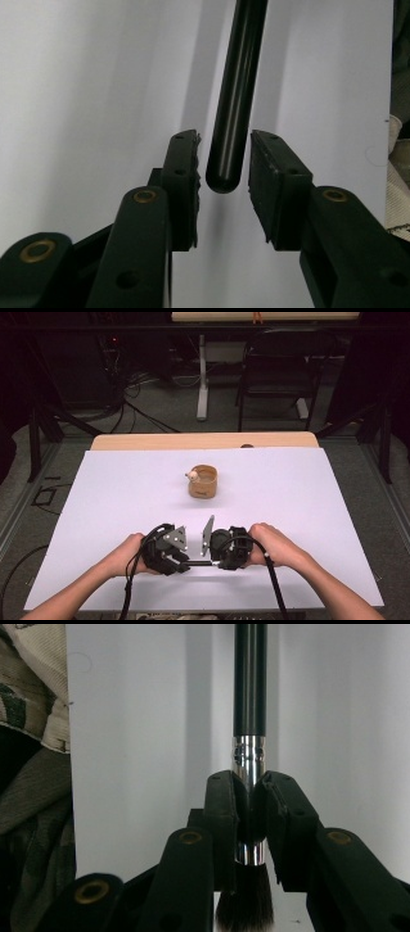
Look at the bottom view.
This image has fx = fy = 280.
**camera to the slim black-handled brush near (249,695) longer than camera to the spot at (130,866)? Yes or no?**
No.

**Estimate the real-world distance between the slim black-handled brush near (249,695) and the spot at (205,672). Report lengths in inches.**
Straight line: 2.8 inches.

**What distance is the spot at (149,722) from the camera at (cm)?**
About 14.9 centimeters from the camera.

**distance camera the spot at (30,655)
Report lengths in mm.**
The camera is 180 millimeters from the spot at (30,655).

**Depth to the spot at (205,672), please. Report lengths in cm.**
14.6 centimeters or so.

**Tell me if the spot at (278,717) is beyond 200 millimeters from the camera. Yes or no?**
No.

